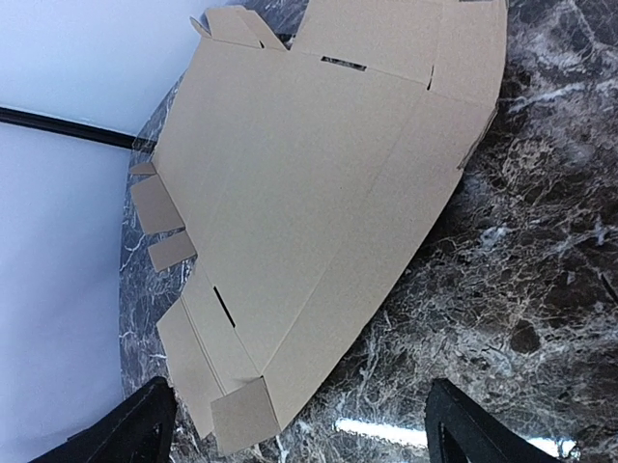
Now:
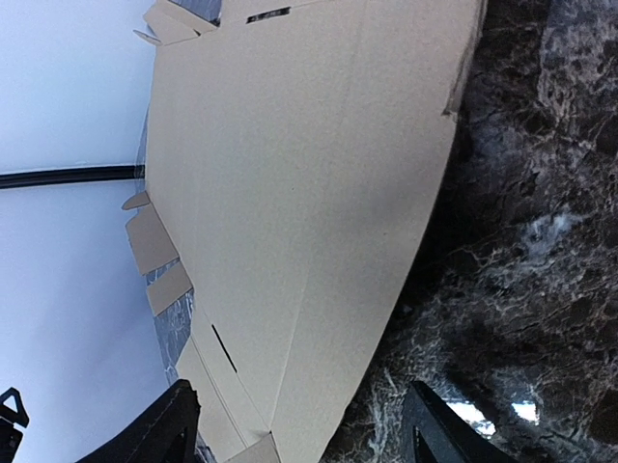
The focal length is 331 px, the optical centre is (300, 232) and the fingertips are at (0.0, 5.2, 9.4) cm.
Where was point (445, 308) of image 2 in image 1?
[432, 271]
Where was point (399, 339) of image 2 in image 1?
[398, 290]
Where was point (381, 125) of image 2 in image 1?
[419, 164]
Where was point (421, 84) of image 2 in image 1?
[448, 150]
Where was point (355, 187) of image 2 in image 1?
[394, 194]
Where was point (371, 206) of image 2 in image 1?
[404, 206]
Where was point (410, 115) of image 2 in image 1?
[438, 164]
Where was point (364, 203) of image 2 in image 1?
[399, 203]
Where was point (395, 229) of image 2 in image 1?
[418, 218]
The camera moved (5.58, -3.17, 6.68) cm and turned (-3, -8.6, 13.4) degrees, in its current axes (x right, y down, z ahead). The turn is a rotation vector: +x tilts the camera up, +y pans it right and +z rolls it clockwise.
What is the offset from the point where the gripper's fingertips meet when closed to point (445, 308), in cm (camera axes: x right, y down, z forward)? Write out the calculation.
Match in image 1: (432, 271)
Lens distortion: large, but it mostly cancels out here
Without the rotation = (432, 271) rotated by (3, 8.6, -13.4) degrees = (497, 216)
Parallax in y = 216 - 308 = -92 px
Pixels from centre = 216 - 232 = -16 px
Depth = (focal length × move down - pixels from centre × move ahead) / parallax = (331 × (-3.17) - (-16) × 6.68) / (-92) = (-1049.27 - (-106.88)) / (-92) = -942.39 / (-92) = 10.2 cm
Right of the camera ≈ 4.9 cm
Down from the camera ≈ 2.6 cm
Offset = (right, down, depth) - fingertips = (4.9, 2.6, 10.2) - (0.0, 5.2, 9.4) = (4.9, -2.6, 0.8) cm
Between the fingers? no
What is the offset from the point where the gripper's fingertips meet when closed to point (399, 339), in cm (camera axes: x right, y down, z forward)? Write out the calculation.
Match in image 1: (398, 290)
Lens distortion: small
Without the rotation = (398, 290) rotated by (3, 8.6, -13.4) degrees = (463, 244)
Parallax in y = 244 - 339 = -95 px
Pixels from centre = 244 - 232 = 12 px
Depth = (focal length × move down - pixels from centre × move ahead) / parallax = (331 × (-3.17) - 12 × 6.68) / (-95) = (-1049.27 - 80.16) / (-95) = -1129.43 / (-95) = 11.9 cm
Right of the camera ≈ 3.8 cm
Down from the camera ≈ 4.1 cm
Offset = (right, down, depth) - fingertips = (3.8, 4.1, 11.9) - (0.0, 5.2, 9.4) = (3.8, -1.1, 2.5) cm
Between the fingers? no
